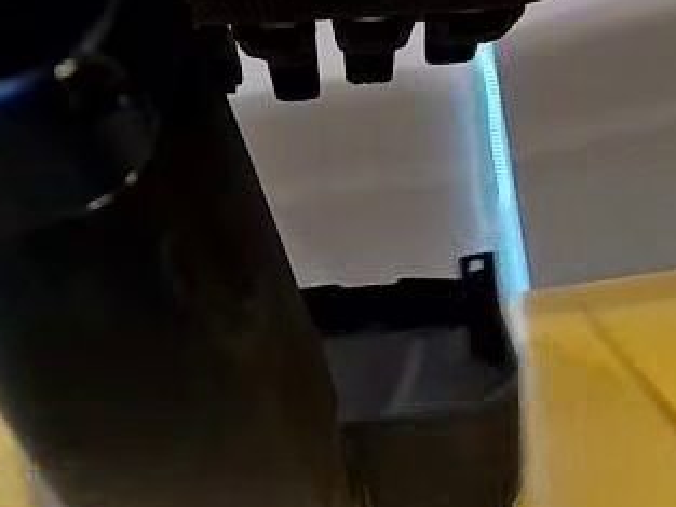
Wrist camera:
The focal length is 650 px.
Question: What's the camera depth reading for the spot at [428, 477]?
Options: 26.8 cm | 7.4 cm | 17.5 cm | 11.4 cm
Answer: 11.4 cm

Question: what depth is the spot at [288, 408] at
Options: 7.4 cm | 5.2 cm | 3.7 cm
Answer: 7.4 cm

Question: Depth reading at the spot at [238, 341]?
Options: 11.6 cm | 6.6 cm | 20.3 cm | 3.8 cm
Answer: 6.6 cm

